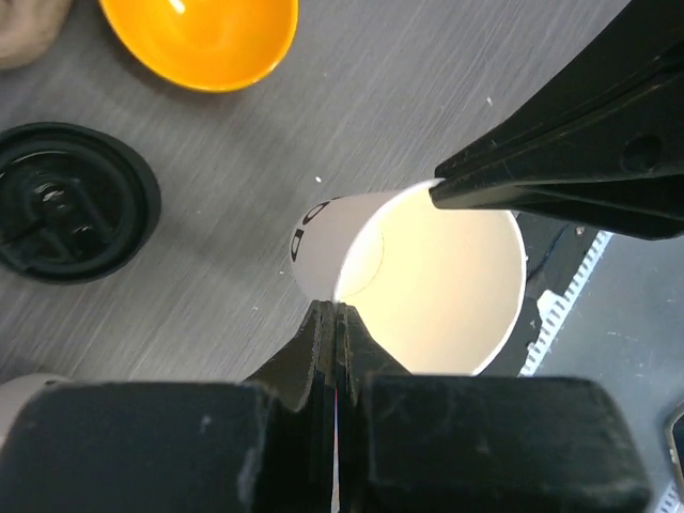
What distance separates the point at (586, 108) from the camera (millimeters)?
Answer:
107
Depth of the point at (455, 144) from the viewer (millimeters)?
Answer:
385
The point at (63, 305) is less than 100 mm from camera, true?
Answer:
Nope.
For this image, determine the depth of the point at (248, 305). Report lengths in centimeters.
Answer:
33.0
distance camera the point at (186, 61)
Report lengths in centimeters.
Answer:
26.5
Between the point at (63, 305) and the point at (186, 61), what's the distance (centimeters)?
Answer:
18.2
